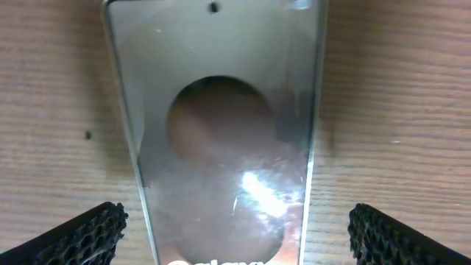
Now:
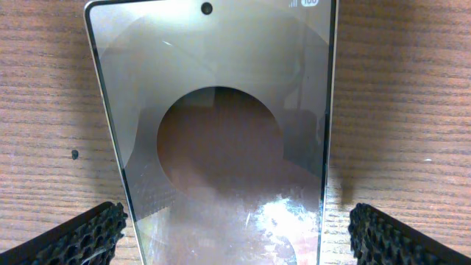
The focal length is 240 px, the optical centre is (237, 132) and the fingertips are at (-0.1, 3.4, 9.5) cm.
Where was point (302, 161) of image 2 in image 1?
[291, 141]
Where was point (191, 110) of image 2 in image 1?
[194, 97]
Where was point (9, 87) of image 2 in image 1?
[26, 74]
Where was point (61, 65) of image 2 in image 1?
[74, 53]
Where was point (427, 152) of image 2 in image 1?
[395, 135]
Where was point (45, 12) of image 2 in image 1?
[61, 5]
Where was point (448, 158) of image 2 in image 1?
[412, 141]
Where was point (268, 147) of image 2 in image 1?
[262, 130]
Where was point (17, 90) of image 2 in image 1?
[33, 76]
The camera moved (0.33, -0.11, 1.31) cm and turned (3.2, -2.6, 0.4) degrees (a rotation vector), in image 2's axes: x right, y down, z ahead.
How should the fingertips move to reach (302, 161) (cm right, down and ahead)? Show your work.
In image 1: (291, 141)
Lens distortion: small
With the camera's turn undone = (291, 141) rotated by (-3.2, 2.6, -0.4) degrees = (303, 154)
Shift in y = 154 − 161 = -7 px, too small to triangulate
Estimated depth ≈ 9.3 cm
Right of the camera = (x − centre x) × depth ÷ focal length = (302 − 237) × 9.3 ÷ 240 = 2.5 cm
Down from the camera = (y − centre y) × depth ÷ focal length = (161 − 132) × 9.3 ÷ 240 = 1.1 cm
From the fingertips = (right, down, depth) − fingertips = (2.5, 1.1, 9.3) − (-0.1, 3.4, 9.5) = (2.6, -2.3, -0.2) cm
Would the fingertips close on that exact spot? no
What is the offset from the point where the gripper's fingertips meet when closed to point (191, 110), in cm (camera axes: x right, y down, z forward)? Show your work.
In image 1: (194, 97)
Lens distortion: small
With the camera's turn undone = (194, 97) rotated by (-3.2, 2.6, -0.4) degrees = (205, 111)
Shift in x = 205 − 191 = 14 px
Pixels from centre = 205 − 237 = -32 px
Depth = (focal length × move right − pixels from centre × move ahead) ÷ shift = (240 × 0.33 − (-32) × 1.31) ÷ 14 = (79.2 − (-41.92)) ÷ 14 = 121.12 ÷ 14 = 8.7 cm
Right of the camera = (x − centre x) × depth ÷ focal length = (191 − 237) × 8.7 ÷ 240 = -1.7 cm
Down from the camera = (y − centre y) × depth ÷ focal length = (110 − 132) × 8.7 ÷ 240 = -0.8 cm
From the fingertips = (right, down, depth) − fingertips = (-1.7, -0.8, 8.7) − (-0.1, 3.4, 9.5) = (-1.6, -4.2, -0.8) cm
Would the fingertips close on that exact spot? no
